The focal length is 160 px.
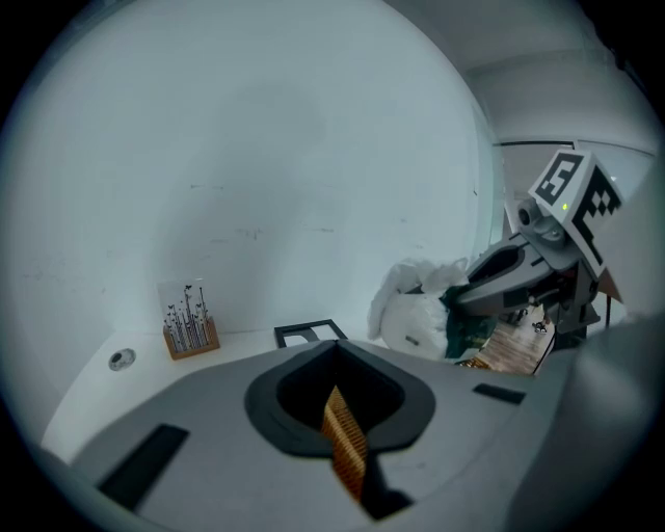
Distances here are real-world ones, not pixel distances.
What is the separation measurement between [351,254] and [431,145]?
561mm

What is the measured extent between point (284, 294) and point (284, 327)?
0.081 metres

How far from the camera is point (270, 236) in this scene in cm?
30.8

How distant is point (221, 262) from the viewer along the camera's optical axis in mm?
272

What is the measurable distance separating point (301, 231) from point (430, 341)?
0.303m

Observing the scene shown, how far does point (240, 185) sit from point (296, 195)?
0.115 m

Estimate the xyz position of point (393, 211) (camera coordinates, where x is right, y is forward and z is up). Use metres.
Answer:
(0.180, 0.443, 0.162)

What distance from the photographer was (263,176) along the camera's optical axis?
0.895 ft

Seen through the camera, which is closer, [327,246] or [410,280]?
[410,280]

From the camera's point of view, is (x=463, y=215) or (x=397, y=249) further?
(x=463, y=215)

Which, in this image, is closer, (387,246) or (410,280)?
(410,280)

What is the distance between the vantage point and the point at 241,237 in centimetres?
28.2

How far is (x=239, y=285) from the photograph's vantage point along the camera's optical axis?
296 millimetres

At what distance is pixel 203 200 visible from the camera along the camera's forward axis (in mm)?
231

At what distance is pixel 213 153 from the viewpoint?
0.216m

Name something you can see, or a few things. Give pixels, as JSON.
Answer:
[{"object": "wicker basket", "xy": [345, 447]}]

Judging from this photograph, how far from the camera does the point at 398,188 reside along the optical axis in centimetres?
43.4

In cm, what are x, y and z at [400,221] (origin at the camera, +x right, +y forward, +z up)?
(21.2, 46.5, 13.7)
